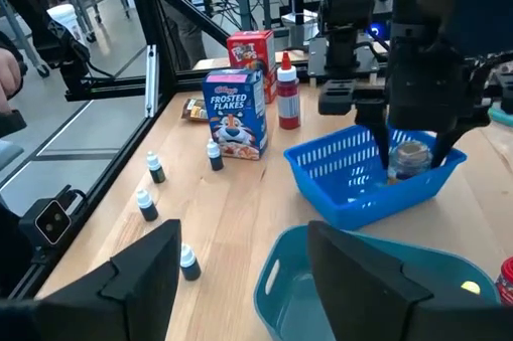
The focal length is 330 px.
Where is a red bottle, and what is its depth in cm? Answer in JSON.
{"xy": [286, 71], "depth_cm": 47.5}
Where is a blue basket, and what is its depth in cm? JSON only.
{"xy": [336, 165], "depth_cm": 40.5}
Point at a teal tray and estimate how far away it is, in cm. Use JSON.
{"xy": [291, 313], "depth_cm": 29.1}
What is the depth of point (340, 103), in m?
0.323
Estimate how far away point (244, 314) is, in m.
0.304
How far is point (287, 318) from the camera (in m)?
0.289
